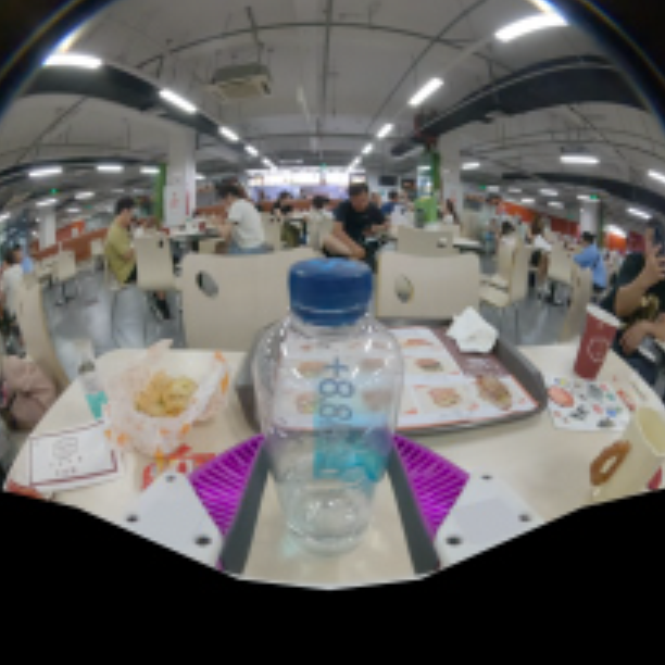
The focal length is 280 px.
distance camera to point x=109, y=259 - 1751 millimetres
depth margin point x=268, y=171 over the dark tray at x=477, y=389 - 6708 millimetres
distance from camera to point x=546, y=389 - 316 millimetres
camera range to point x=216, y=399 - 301 millimetres
